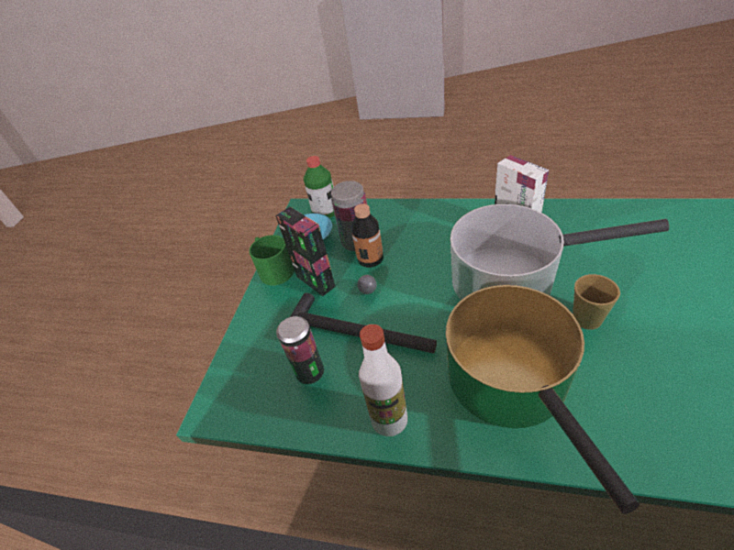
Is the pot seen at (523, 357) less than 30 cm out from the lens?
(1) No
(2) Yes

(1) No

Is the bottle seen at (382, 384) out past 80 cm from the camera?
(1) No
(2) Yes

(1) No

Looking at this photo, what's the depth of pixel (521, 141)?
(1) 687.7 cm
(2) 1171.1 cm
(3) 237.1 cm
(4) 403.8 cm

(3) 237.1 cm

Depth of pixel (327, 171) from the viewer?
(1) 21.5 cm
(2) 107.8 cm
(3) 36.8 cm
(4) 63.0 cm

(2) 107.8 cm

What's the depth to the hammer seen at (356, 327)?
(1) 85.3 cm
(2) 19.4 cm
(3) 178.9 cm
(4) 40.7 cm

(1) 85.3 cm

